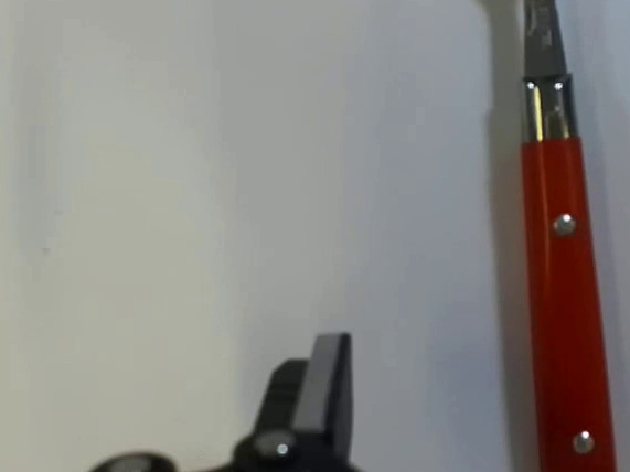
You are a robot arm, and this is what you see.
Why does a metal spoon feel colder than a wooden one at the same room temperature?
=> Metal conducts heat away from your hand faster than wood does.
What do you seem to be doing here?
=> Probably reaching for a utensil
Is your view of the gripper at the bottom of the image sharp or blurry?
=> Somewhat blurry
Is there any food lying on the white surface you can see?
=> No
Give the depth of the spot at column 566, row 318 relative to the camera.
=> 18.1 cm
